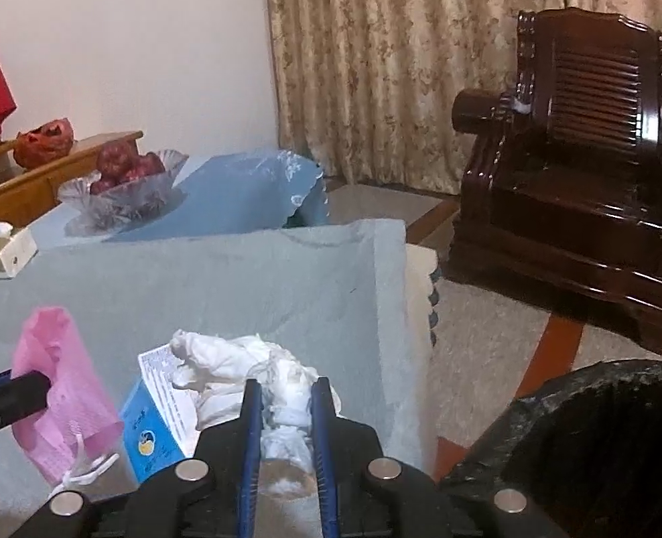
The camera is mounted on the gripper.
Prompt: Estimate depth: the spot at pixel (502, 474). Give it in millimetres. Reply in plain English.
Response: Looking through the camera, the spot at pixel (502, 474) is about 203 mm away.

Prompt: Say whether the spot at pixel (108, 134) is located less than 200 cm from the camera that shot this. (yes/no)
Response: Yes

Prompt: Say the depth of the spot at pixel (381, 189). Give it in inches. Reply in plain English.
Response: Looking through the camera, the spot at pixel (381, 189) is about 90.2 in away.

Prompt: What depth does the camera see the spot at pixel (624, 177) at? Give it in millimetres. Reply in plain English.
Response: The spot at pixel (624, 177) is at a depth of 1298 mm.

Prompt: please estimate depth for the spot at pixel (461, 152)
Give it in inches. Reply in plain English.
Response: In camera coordinates, the spot at pixel (461, 152) has a depth of 80.4 in.

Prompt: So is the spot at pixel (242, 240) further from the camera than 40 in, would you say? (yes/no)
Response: No

